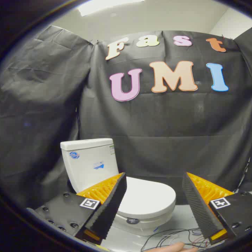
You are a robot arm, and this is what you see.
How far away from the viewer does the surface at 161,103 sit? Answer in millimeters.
787 mm, roughly.
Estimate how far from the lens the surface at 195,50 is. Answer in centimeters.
Around 64.8 cm.
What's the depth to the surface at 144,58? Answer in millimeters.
I'd say 800 mm.
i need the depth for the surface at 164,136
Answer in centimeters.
Roughly 79.9 cm.
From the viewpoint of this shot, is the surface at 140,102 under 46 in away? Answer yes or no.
Yes.
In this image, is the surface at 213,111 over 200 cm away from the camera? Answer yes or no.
No.
